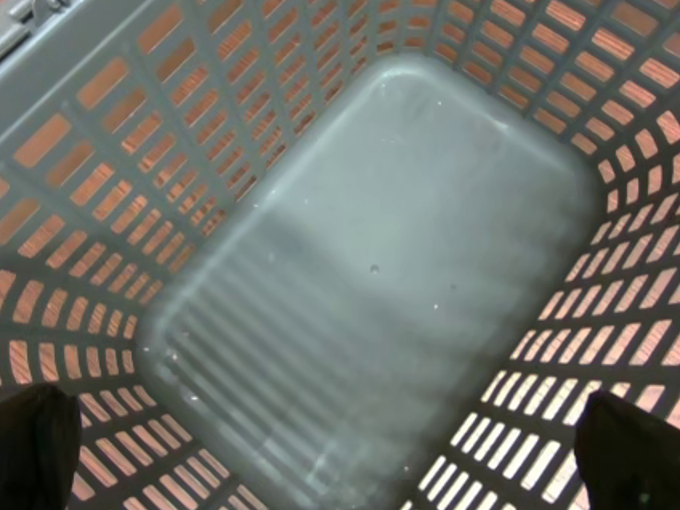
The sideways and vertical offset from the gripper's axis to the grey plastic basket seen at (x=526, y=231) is 7 inches right and 4 inches down.
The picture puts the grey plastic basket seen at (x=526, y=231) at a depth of 17 inches.
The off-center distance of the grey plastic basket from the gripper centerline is 7 inches right.
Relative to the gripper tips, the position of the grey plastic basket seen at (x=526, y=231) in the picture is higher.
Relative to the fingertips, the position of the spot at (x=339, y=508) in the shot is lower.
